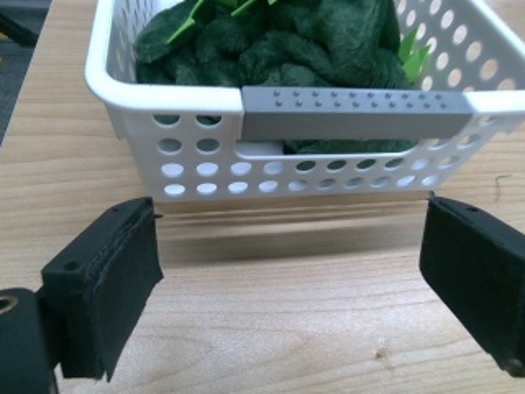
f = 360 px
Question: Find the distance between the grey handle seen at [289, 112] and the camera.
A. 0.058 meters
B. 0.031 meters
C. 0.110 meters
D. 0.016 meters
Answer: C

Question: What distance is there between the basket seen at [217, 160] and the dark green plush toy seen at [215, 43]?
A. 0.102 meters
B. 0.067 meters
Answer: B

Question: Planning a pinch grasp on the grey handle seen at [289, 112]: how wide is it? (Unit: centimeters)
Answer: 1.6 centimeters

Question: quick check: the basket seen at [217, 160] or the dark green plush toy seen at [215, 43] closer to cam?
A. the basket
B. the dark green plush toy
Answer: A

